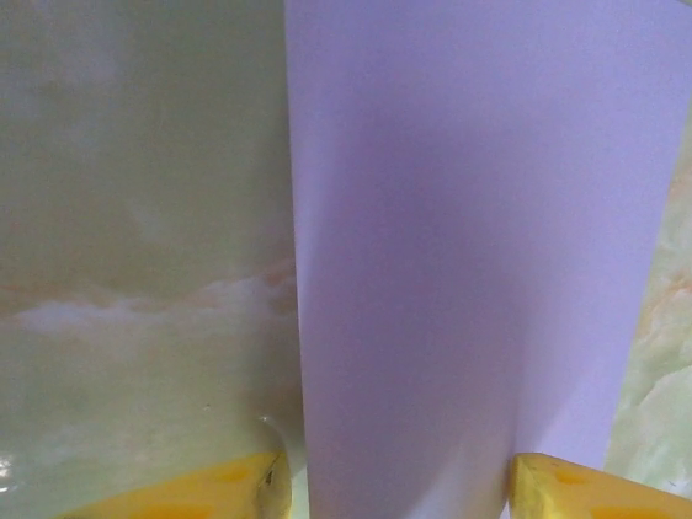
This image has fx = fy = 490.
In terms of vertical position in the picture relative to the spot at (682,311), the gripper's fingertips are further down.
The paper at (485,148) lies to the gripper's right.
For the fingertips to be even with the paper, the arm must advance 23 millimeters.
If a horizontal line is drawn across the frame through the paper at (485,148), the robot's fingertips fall below it.
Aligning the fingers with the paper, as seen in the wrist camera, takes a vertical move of 52 millimeters up.
